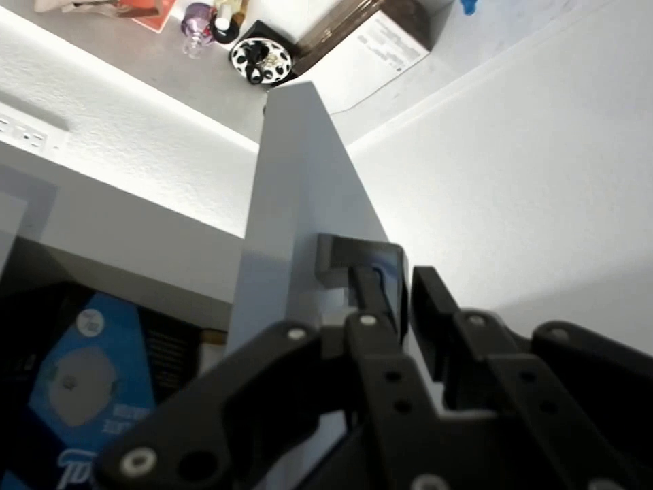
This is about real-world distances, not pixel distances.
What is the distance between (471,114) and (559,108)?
0.382 feet

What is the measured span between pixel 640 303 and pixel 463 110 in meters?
0.34

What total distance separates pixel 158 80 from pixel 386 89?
0.36 metres

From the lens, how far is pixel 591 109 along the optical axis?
20.94 inches

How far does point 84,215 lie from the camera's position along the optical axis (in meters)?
0.33

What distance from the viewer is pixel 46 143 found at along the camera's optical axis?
63.2 centimetres

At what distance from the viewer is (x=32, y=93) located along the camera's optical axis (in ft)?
2.08

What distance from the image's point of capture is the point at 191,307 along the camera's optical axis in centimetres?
41.8

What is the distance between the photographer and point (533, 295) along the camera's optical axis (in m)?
0.51

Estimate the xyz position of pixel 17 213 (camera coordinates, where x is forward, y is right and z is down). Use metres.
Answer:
(0.284, -0.181, -0.019)

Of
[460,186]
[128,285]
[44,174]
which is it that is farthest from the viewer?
[460,186]

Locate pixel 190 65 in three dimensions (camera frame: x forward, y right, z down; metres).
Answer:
(0.804, -0.223, -0.292)

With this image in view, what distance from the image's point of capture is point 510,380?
99 millimetres

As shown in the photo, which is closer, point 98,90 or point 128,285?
point 128,285

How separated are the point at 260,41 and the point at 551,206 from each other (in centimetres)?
51.7

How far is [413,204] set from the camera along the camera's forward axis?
68.1 cm

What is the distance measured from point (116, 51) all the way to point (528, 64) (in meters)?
0.56

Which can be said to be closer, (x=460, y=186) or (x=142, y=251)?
(x=142, y=251)

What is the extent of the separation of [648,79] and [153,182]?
612 mm

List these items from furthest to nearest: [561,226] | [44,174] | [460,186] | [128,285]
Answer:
1. [460,186]
2. [561,226]
3. [128,285]
4. [44,174]

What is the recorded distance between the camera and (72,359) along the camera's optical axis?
1.221 ft

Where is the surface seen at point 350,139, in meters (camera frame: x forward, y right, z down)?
(0.836, 0.039, -0.176)

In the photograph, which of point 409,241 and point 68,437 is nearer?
point 68,437
